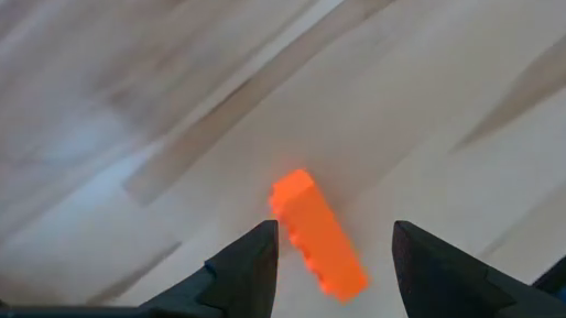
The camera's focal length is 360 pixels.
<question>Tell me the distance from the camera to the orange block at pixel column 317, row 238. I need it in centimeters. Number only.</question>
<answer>18.8</answer>
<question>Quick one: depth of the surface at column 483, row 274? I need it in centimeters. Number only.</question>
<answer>6.9</answer>
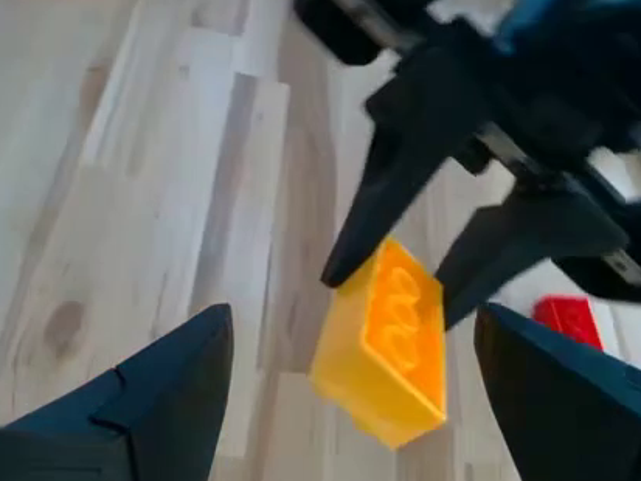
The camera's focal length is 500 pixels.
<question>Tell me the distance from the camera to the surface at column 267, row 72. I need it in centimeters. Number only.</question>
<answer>40.2</answer>
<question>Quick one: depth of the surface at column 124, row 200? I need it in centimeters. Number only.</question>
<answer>31.8</answer>
